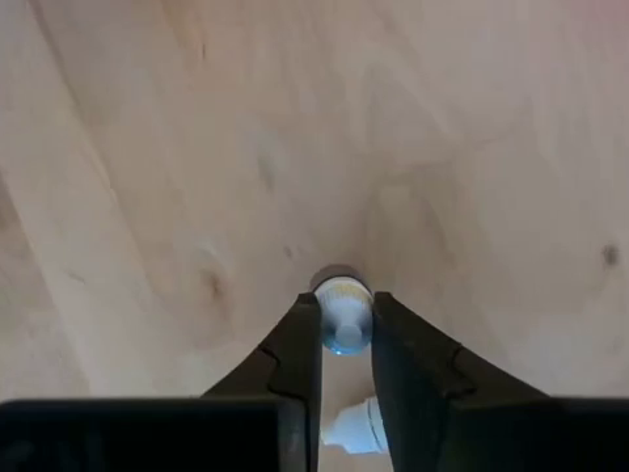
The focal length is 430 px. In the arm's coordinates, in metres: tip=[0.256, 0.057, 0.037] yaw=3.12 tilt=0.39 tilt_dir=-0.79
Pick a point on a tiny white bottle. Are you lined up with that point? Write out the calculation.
Tiny white bottle: pixel (341, 315)
Going straight down, the gripper lands at: (341, 310)
Offset right in the picture ≈ 0.002 m
Offset up in the picture ≈ 0.001 m
Picture right, in the arm's axes = (cos(yaw), sin(yaw)) = (cos(3.12), sin(3.12)) = (-1.000, 0.022)
Picture up, in the arm's axes = (-sin(yaw), cos(yaw)) = (-0.022, -1.000)
Move = offset right × picture right + offset up × picture up = 0.002 × (-1.000, 0.022) + 0.001 × (-0.022, -1.000) = (-0.002, -0.001) m
Goal = tip + move = (0.256, 0.057) + (-0.002, -0.001) = (0.254, 0.056) m
Length of the move = √((-0.002)² + (-0.001)²) = 0.002 m
Lined up (within 0.02 m)? 0.002 < 0.02, so yes
